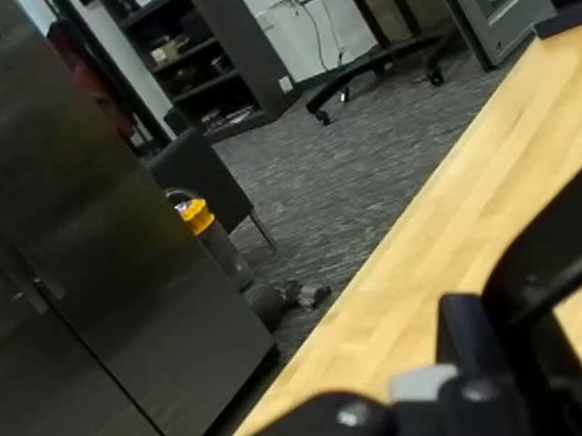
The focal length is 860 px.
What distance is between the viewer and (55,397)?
2.468 meters

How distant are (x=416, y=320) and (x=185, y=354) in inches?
88.76

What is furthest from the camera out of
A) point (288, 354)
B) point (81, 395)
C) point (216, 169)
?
point (216, 169)

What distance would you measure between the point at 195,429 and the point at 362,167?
1.847 m

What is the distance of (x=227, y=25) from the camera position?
532.7 cm

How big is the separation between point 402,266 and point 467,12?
155.15 inches

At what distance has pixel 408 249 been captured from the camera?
2.258 ft

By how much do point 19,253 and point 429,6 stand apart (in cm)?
314.2

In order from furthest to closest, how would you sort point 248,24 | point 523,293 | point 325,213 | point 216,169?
point 248,24 → point 325,213 → point 216,169 → point 523,293

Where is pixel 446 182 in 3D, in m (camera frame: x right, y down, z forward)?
(0.137, -0.031, 0.757)

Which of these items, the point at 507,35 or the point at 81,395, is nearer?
the point at 81,395

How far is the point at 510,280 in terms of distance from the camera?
14.3 centimetres

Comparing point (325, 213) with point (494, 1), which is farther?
point (494, 1)

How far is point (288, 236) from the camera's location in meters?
3.984

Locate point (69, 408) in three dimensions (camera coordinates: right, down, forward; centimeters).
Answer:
(-63.0, 54.7, 249.0)

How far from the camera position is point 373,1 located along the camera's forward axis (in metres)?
5.077

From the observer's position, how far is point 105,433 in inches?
100.41

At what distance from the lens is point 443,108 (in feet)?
13.814

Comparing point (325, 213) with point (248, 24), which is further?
point (248, 24)

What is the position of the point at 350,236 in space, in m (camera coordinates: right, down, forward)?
(0.248, 0.078, 3.535)

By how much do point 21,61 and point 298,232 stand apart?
67.60 inches

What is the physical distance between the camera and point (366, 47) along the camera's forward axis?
17.748 feet

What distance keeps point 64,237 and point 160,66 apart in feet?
11.535
